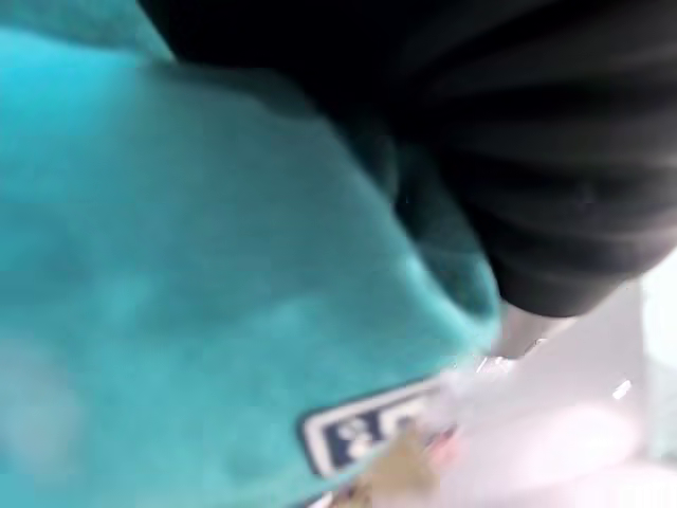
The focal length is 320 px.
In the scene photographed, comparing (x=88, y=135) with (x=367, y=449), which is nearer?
(x=88, y=135)

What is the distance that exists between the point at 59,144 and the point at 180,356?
34 millimetres

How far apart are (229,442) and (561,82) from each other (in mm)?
81

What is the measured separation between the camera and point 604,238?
2.75 inches

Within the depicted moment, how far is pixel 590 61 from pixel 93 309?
8.3 cm

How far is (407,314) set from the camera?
64mm

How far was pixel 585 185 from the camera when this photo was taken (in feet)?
0.20

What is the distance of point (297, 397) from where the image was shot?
57mm

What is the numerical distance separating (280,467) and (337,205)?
49mm

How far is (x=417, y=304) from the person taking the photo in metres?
0.06

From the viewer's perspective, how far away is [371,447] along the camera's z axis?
0.217ft

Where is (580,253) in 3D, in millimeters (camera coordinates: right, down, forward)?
(53, -2, 73)

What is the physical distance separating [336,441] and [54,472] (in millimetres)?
47

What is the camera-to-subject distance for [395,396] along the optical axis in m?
0.06

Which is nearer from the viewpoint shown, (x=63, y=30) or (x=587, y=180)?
(x=63, y=30)

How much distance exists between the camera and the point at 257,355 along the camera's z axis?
0.05m

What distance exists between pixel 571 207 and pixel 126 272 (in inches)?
3.24

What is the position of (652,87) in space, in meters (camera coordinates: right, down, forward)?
(0.048, -0.028, 0.050)

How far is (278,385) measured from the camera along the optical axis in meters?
0.06

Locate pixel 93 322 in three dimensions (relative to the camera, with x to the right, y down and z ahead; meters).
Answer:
(-0.037, 0.008, 0.046)

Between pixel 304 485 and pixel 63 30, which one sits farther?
pixel 304 485
